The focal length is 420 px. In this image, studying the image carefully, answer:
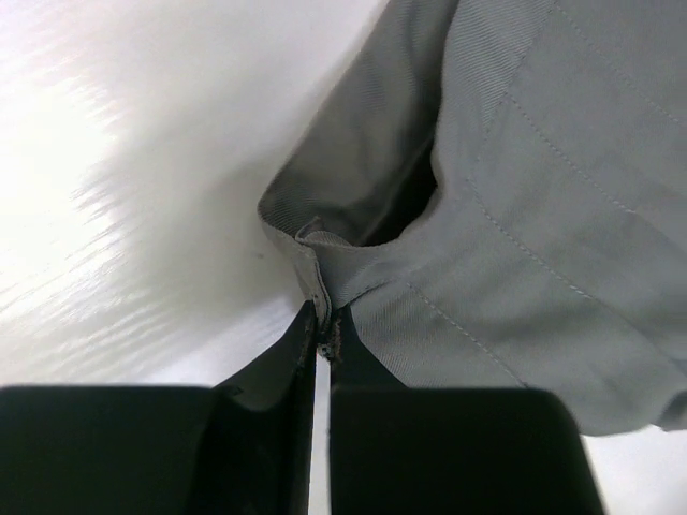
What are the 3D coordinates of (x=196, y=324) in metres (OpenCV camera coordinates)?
(-0.054, 0.023, 0.156)

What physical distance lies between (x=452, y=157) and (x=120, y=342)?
138 millimetres

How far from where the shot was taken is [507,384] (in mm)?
194

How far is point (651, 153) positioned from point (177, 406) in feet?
0.78

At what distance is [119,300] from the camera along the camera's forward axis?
14.5 cm

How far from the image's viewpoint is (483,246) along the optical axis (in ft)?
0.58

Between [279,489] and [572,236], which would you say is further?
[572,236]

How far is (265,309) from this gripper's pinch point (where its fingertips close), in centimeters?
2.8

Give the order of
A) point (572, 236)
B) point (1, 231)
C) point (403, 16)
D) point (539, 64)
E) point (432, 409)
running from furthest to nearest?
point (572, 236) → point (539, 64) → point (403, 16) → point (1, 231) → point (432, 409)

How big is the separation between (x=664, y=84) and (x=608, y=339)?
123mm

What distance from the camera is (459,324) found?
0.18m

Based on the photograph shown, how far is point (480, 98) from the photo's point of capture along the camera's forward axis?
0.531 ft

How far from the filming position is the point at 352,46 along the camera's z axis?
0.488 ft

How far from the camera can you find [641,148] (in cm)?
19.7

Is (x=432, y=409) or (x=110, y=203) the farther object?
(x=110, y=203)

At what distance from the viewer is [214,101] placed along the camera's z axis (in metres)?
0.14

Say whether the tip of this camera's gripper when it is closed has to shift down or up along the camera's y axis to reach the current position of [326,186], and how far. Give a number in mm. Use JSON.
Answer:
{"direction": "up", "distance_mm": 44}

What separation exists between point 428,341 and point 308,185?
8.2 centimetres

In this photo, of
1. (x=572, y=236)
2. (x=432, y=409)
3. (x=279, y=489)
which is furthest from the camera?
(x=572, y=236)

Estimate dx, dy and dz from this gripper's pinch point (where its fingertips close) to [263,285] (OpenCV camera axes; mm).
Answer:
(-24, -7, 11)

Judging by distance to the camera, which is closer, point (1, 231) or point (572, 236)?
point (1, 231)

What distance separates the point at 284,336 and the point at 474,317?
0.10 meters

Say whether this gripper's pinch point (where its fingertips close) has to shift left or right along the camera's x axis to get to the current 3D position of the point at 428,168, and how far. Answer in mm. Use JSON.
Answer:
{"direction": "right", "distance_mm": 38}

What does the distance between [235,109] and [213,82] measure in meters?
0.01

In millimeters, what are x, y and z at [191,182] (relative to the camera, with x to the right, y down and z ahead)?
(-52, -27, 143)

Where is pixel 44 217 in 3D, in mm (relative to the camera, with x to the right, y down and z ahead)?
(-94, -14, 131)

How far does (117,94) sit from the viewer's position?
129 millimetres
